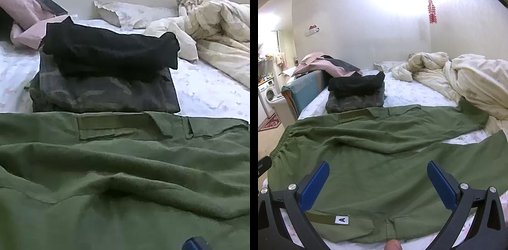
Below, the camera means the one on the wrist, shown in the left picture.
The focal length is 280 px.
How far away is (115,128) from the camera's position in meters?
0.473

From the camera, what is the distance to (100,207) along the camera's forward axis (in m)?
0.315

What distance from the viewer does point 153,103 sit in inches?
19.83

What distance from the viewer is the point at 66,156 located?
355mm

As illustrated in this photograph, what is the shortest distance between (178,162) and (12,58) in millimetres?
554

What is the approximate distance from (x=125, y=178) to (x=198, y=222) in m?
0.107

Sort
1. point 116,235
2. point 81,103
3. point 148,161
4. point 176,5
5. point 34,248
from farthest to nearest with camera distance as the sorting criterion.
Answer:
point 176,5 > point 81,103 > point 148,161 > point 116,235 > point 34,248

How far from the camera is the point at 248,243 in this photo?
31.1 cm

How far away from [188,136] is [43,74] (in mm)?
282

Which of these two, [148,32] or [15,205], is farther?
[148,32]

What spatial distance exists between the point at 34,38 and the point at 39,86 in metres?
0.370

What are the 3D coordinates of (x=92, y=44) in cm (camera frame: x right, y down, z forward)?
(-5.6, -15.0, 51.1)

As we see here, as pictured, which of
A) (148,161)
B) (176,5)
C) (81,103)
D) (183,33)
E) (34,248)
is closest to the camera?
(34,248)

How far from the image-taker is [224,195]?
386 millimetres

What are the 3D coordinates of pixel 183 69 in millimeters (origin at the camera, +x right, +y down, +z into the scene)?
(188, -175, 873)

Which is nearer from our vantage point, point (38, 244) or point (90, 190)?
point (38, 244)

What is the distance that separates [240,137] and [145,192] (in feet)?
0.909

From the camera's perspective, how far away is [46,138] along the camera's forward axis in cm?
41.4

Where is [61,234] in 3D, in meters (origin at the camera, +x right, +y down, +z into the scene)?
(-0.062, 0.110, 0.265)

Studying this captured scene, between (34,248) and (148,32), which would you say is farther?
(148,32)

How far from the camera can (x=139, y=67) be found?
52.6 centimetres

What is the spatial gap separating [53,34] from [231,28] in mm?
748

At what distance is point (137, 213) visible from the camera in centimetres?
32.1
